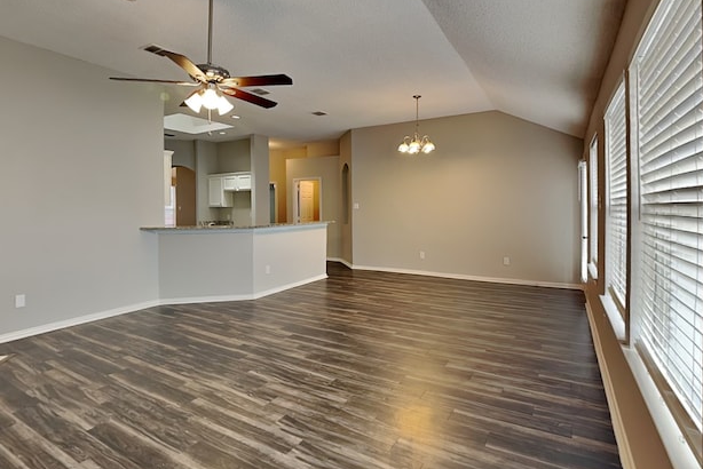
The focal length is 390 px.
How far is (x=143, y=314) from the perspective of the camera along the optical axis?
4.48 m

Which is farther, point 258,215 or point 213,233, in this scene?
point 258,215

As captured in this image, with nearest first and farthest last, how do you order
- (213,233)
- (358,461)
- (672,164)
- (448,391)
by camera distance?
(672,164) → (358,461) → (448,391) → (213,233)

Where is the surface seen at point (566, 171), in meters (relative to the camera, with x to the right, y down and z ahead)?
(3.18, -0.94, 5.83)

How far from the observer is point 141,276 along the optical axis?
4.75 metres

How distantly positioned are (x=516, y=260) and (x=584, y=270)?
0.96 m

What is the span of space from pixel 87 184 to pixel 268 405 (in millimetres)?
3319

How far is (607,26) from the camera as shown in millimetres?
2307

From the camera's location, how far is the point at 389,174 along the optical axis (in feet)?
24.0

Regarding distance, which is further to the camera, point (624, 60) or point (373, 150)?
point (373, 150)

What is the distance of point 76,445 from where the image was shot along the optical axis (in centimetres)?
197

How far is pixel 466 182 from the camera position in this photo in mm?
6605

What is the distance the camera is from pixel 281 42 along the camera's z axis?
360 centimetres

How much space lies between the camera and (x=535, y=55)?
3126 millimetres

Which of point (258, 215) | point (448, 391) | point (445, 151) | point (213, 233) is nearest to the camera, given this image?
point (448, 391)

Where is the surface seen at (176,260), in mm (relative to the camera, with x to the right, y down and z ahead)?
(-2212, 325, 4951)

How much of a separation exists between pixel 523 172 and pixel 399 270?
2.73 meters

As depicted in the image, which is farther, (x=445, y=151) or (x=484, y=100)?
(x=445, y=151)

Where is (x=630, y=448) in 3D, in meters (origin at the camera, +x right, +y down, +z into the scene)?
(1.21, 0.94, 1.73)

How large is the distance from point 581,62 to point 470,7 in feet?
3.15

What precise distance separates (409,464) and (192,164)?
8652mm

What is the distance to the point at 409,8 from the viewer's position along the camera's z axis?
300 centimetres

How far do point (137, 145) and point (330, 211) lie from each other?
15.9 feet
